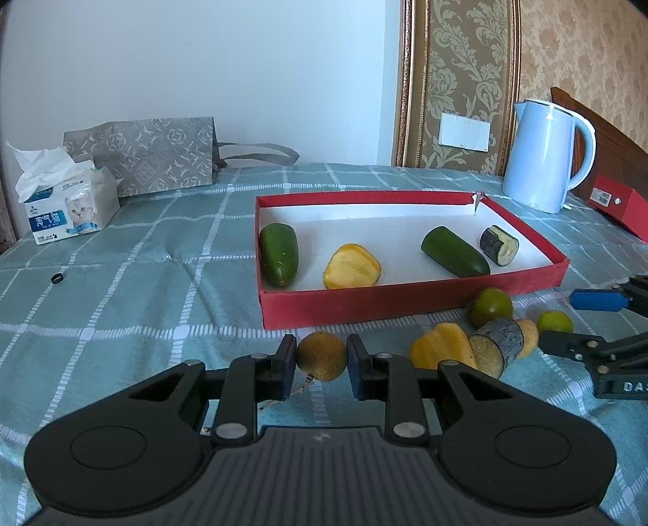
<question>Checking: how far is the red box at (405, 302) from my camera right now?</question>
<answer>216mm</answer>
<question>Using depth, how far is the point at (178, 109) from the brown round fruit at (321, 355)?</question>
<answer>778mm</answer>
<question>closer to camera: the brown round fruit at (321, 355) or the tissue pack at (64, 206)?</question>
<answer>the brown round fruit</answer>
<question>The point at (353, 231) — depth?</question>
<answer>340mm</answer>
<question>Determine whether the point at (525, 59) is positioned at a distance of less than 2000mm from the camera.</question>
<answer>yes</answer>
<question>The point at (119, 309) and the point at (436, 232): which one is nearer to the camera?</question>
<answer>the point at (119, 309)</answer>
